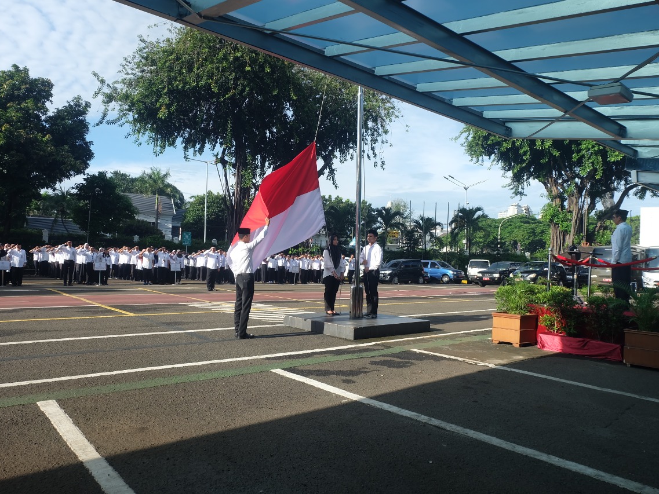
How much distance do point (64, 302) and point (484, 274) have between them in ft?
87.7

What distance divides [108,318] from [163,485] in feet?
27.9

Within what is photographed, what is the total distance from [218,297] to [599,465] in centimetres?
1478

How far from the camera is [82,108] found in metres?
36.1

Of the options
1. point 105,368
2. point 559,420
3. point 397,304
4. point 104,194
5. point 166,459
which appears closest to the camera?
point 166,459

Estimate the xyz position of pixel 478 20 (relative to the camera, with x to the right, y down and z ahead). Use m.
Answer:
(2.20, -3.35, 7.92)

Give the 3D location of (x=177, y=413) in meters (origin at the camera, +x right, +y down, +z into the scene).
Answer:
(-1.45, 1.60, 5.06)

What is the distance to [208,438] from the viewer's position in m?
4.47

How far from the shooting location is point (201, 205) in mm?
70389

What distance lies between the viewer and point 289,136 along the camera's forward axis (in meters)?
33.0

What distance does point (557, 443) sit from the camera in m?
4.64

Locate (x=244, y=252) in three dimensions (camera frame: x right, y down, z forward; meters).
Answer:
(-1.52, 0.09, 9.43)

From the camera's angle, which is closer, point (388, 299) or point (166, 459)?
point (166, 459)

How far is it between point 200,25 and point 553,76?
20.4ft

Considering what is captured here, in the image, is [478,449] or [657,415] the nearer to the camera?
[478,449]

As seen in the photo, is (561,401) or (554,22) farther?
(554,22)

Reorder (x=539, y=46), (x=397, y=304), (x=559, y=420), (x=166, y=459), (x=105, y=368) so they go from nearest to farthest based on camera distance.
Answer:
(x=166, y=459), (x=559, y=420), (x=105, y=368), (x=539, y=46), (x=397, y=304)

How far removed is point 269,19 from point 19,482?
281 inches

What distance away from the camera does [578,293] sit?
11.2 m

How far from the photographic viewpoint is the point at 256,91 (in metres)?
29.6

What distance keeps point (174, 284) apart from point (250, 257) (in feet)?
57.9

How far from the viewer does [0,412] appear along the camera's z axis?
493 centimetres

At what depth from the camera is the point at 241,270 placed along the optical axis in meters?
9.38
